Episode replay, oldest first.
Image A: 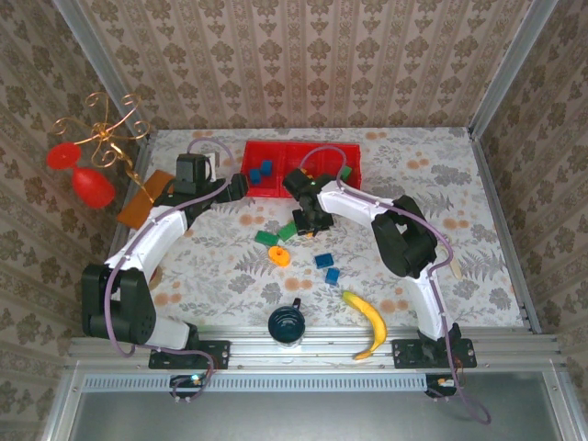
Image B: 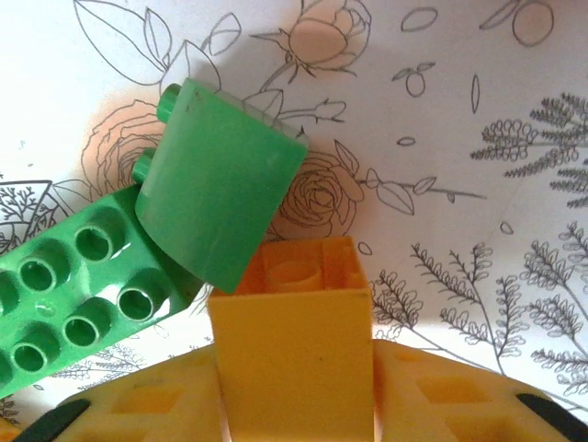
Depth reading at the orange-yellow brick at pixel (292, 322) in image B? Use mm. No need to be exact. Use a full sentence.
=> Seen from the camera, the orange-yellow brick at pixel (292, 322) in image B lies at a depth of 70 millimeters.
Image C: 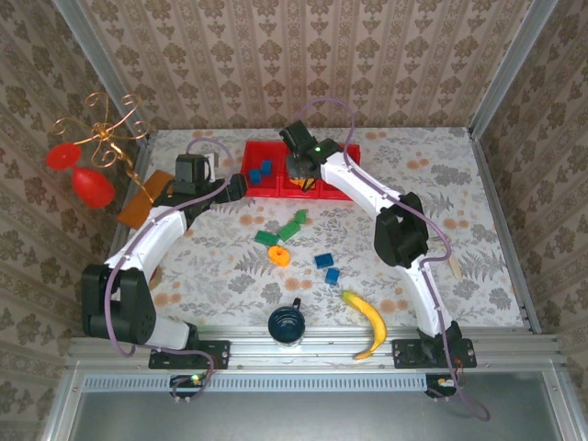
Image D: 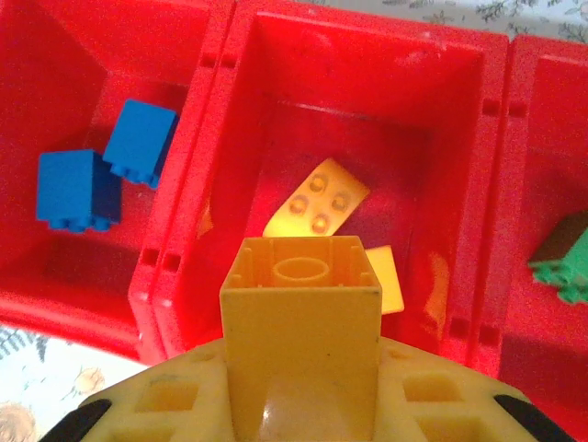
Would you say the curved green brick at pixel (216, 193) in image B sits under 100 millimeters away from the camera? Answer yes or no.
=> yes
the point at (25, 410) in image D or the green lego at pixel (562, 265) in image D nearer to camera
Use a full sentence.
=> Comparing how far the point at (25, 410) in image D and the green lego at pixel (562, 265) in image D are from the camera, the nearer is the green lego at pixel (562, 265) in image D.
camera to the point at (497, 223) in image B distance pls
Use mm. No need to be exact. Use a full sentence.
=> From where the picture was taken, the point at (497, 223) in image B is about 94 millimeters away.
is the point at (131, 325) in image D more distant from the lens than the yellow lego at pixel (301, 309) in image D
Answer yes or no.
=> yes
